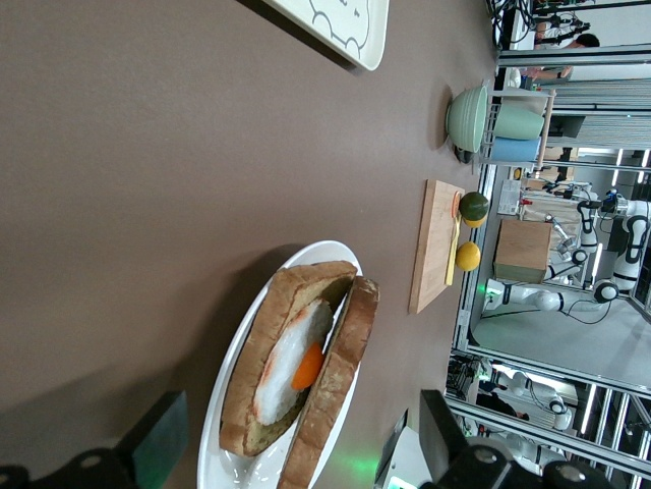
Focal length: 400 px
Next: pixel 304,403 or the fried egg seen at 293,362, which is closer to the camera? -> The fried egg seen at 293,362
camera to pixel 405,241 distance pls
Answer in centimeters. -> 61.0 cm
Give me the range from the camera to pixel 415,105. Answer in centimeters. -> 54.4 cm
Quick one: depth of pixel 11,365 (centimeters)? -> 14.5 cm
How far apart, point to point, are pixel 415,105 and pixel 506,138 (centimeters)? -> 57.0 cm
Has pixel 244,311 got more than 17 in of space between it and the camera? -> Nope
